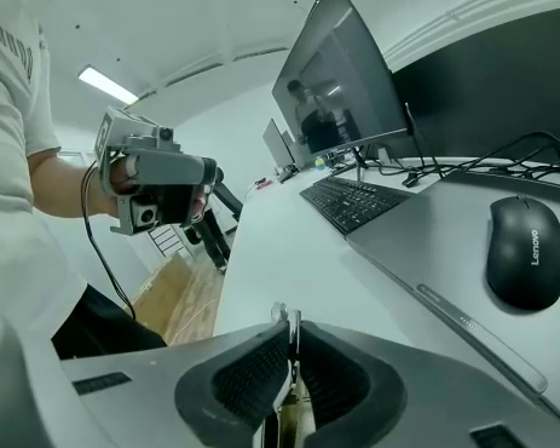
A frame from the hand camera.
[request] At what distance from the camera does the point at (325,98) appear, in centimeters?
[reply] Depth: 47.3 cm.
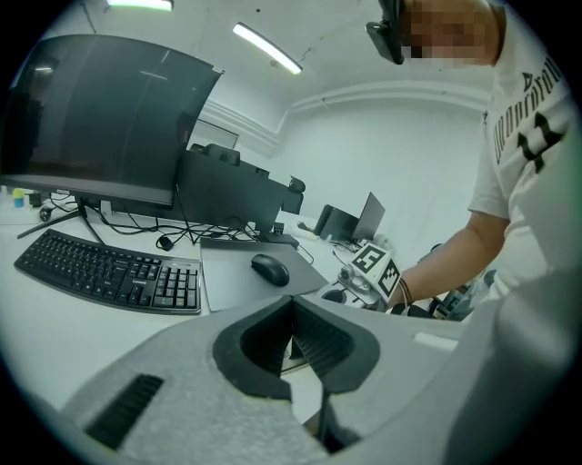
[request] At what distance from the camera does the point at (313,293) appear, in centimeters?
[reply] Depth: 37.8 cm.
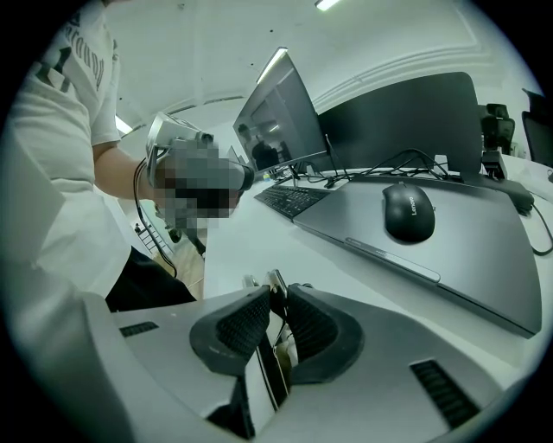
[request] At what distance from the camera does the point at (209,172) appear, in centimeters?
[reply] Depth: 11.6 cm.
